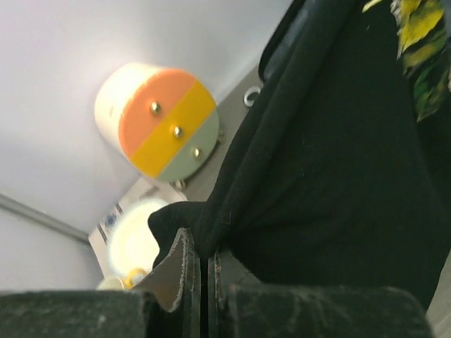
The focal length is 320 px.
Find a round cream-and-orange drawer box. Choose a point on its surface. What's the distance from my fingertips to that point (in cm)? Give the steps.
Where the fingertips would meet: pixel (202, 234), depth ≈ 14.9 cm
Round cream-and-orange drawer box: pixel (156, 113), depth ≈ 64.3 cm
Ahead = object depth - fingertip depth = 64.3 - 14.9 = 49.4 cm
Right of the fingertips ≈ -10.6 cm
Down from the fingertips ≈ -18.5 cm
Distance = √(ahead² + right² + down²) = √(49.4² + (-10.6)² + (-18.5)²) = 53.8 cm
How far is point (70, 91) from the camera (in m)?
0.719
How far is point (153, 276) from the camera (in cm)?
8.8
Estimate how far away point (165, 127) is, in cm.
66.4
